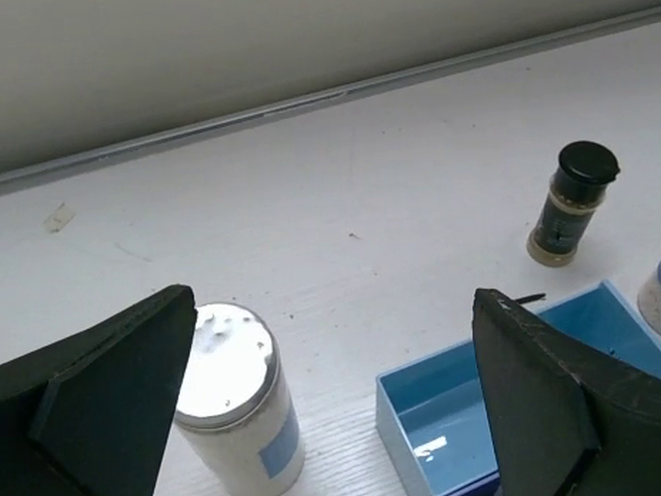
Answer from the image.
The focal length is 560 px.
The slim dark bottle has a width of 3.5 centimetres.
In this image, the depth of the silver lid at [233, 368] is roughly 25.0 centimetres.
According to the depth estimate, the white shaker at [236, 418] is 24.4 centimetres from the camera.
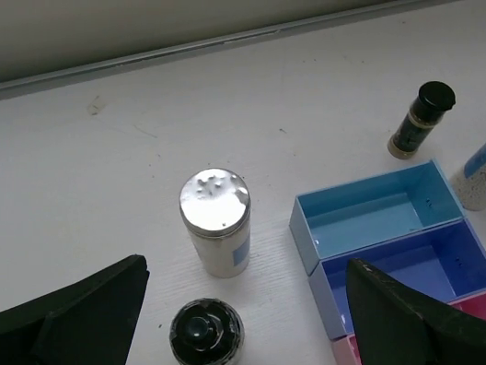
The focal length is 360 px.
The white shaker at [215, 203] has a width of 5.2 centimetres.
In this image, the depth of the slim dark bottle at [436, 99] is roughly 39.9 centimetres.
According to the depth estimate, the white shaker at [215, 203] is 29.1 centimetres from the camera.
